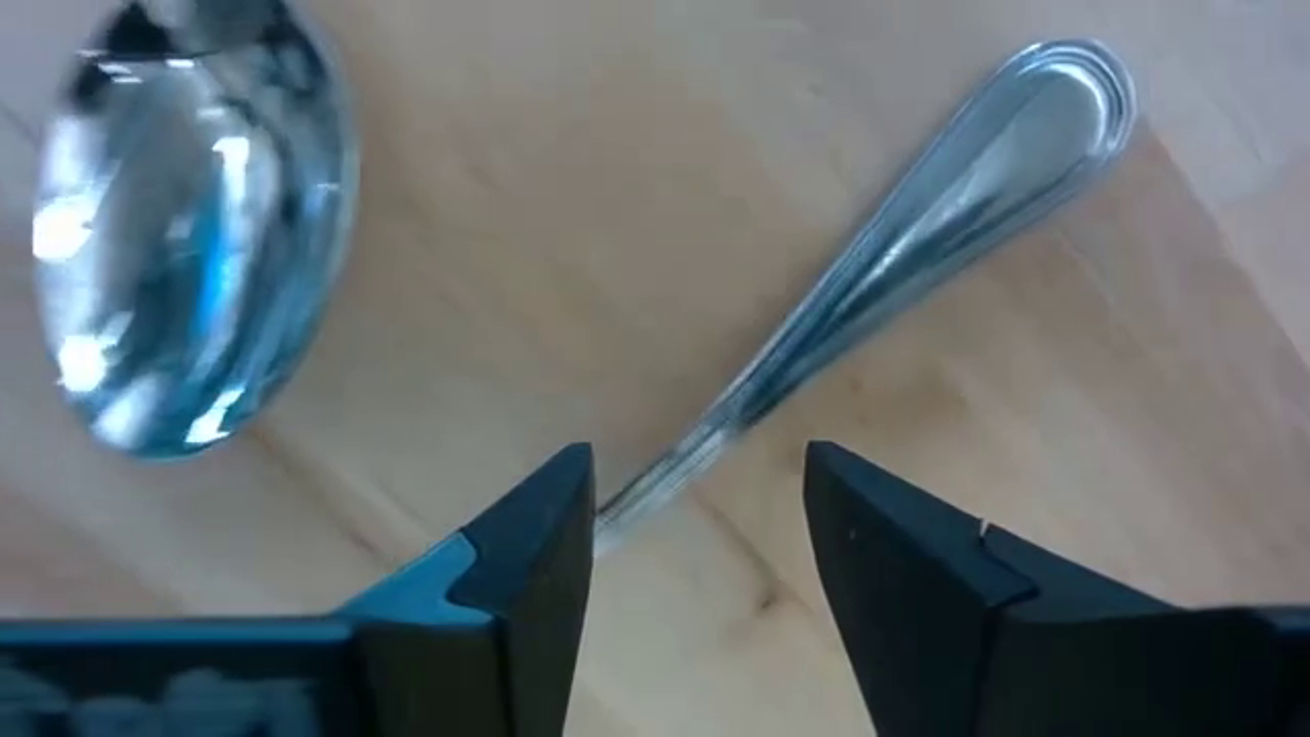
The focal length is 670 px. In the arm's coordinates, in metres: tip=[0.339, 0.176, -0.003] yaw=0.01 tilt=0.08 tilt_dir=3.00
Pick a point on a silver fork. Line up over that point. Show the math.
Silver fork: at (899, 234)
Where the gripper would land: (717, 445)
Offset right in the image ~ 0.027 m
Offset up in the image ~ 0.039 m
Image right, in the arm's axes = (cos(yaw), sin(yaw)) = (cos(0.01), sin(0.01)) = (1.000, 0.010)
Image up, in the arm's axes = (-sin(yaw), cos(yaw)) = (-0.010, 1.000)
Move = offset right * image right + offset up * image up = 0.027 * (1.000, 0.010) + 0.039 * (-0.010, 1.000) = (0.027, 0.039) m
Target = tip + move = (0.339, 0.176) + (0.027, 0.039) = (0.366, 0.215) m
Distance to move = sqrt(0.027**2 + 0.039**2) = 0.047 m
Lined up already (within 0.02 m)? 0.047 >= 0.02, so no
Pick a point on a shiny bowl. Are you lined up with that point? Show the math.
Shiny bowl: at (177, 267)
Where the gripper would land: (717, 445)
Offset right in the image ~ -0.081 m
Offset up in the image ~ 0.035 m
Image right, in the arm's axes = (cos(yaw), sin(yaw)) = (cos(0.01), sin(0.01)) = (1.000, 0.010)
Image up, in the arm's axes = (-sin(yaw), cos(yaw)) = (-0.010, 1.000)
Move = offset right * image right + offset up * image up = -0.081 * (1.000, 0.010) + 0.035 * (-0.010, 1.000) = (-0.081, 0.034) m
Target = tip + move = (0.339, 0.176) + (-0.081, 0.034) = (0.258, 0.210) m
Distance to move = sqrt((-0.081)**2 + 0.034**2) = 0.088 m
Lined up (within 0.02 m)? 0.088 >= 0.02, so no
